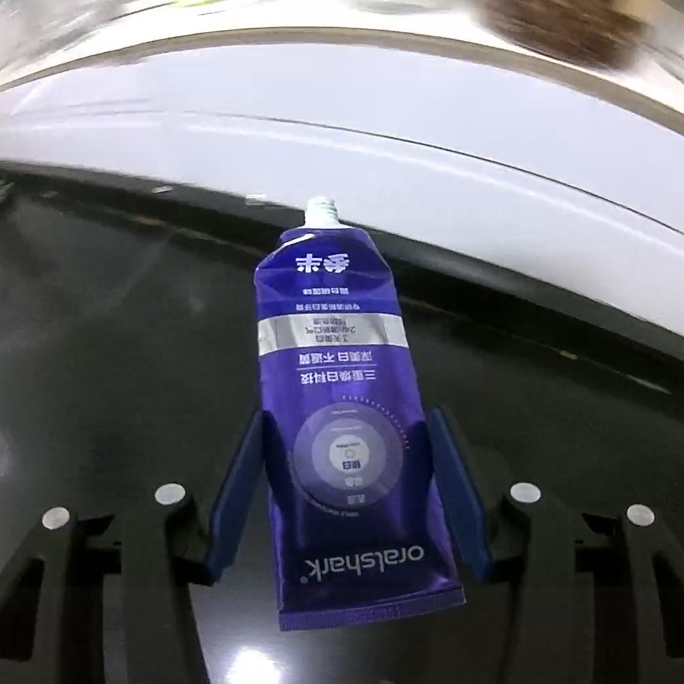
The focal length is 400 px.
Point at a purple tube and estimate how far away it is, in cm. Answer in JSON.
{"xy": [363, 550], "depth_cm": 9.7}
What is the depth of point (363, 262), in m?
0.143
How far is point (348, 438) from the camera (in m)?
0.111
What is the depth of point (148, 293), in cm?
30.1
